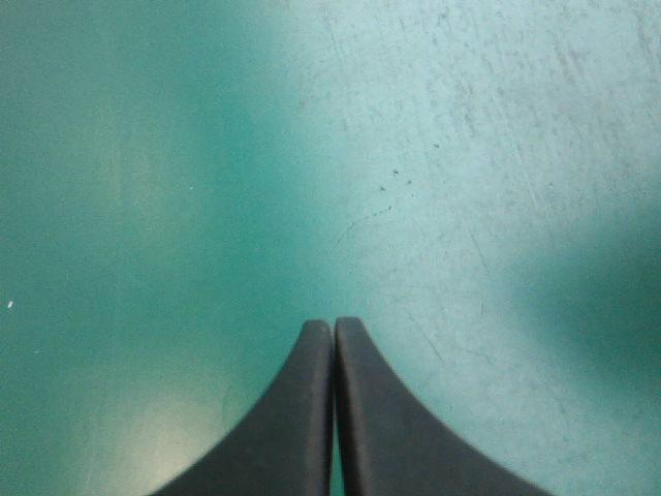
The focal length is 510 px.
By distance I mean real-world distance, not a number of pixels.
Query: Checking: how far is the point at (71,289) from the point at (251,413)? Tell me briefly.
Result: roughly 10.8 in
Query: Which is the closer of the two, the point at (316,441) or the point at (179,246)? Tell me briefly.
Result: The point at (316,441), I think.
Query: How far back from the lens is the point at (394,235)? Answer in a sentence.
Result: It's about 11.8 in away.
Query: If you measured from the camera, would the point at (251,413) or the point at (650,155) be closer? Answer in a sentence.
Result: The point at (251,413) sits closer.
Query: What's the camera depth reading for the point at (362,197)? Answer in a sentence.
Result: Its depth is about 12.2 in.
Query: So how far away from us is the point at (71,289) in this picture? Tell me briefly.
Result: 12.3 in, roughly.
